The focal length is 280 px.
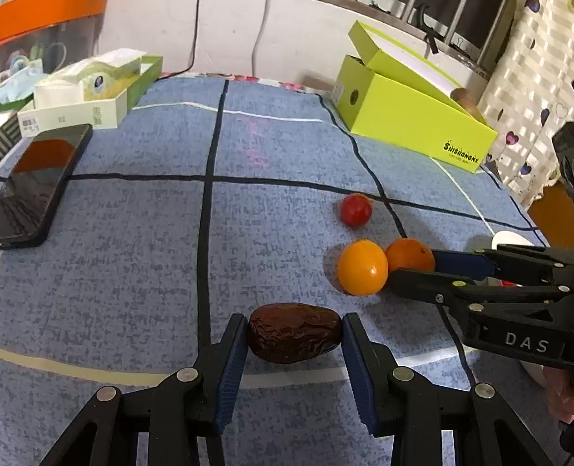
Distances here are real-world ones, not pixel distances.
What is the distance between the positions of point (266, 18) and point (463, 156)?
47.7cm

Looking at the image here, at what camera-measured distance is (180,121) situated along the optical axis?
0.279 metres

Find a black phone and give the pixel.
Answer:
(36, 189)

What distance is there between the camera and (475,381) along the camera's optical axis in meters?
0.137

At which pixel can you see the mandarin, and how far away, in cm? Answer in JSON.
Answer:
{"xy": [408, 254], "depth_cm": 16.8}

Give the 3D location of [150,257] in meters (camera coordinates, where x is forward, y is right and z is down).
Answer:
(0.153, -0.081, 0.014)

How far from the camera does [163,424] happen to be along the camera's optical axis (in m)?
0.054

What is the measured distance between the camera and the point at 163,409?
0.059m

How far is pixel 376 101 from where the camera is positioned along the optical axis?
33.7cm

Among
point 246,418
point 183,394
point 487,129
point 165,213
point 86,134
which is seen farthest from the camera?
point 487,129

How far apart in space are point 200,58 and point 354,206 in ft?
1.717

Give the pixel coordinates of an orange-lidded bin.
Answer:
(36, 16)

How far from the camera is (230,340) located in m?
0.095

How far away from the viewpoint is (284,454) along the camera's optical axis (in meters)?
0.095

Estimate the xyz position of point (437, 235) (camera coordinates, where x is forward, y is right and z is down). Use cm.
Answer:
(24.1, 14.3, 0.1)

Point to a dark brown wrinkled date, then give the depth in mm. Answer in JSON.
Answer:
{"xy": [294, 339], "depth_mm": 103}

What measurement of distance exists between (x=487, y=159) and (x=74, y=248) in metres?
0.958

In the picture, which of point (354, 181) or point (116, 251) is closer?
point (116, 251)

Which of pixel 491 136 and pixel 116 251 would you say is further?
pixel 491 136

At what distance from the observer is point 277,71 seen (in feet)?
1.832

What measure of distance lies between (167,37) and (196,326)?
605 millimetres
